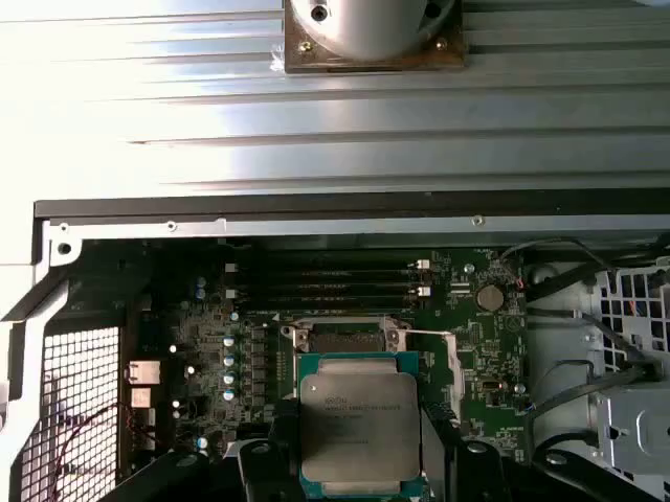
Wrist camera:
Question: Depth to the spot at pixel <666, 254>, please. Roughly is fine.
Answer: 11 inches

Question: Check: the spot at pixel <155, 358> nearer than 20 inches to camera? Reply YES or NO.
Answer: YES

Question: Out of the spot at pixel <388, 358> and the spot at pixel <161, 404>, which one is the farther away?
Answer: the spot at pixel <161, 404>

Question: What distance separates the spot at pixel <666, 254> from the spot at pixel <211, 322>? Roughly is fine.
Answer: 13 inches

Question: how far is it the spot at pixel <161, 404> to the spot at pixel <388, 358>
Roughly is fine.
Answer: 9 inches

Question: How far into the scene is the spot at pixel <526, 56>, counting from the camera? Roughly is fine.
Answer: 14 inches

Question: The spot at pixel <211, 322>: less than 20 inches from camera? Reply YES or NO.
Answer: YES

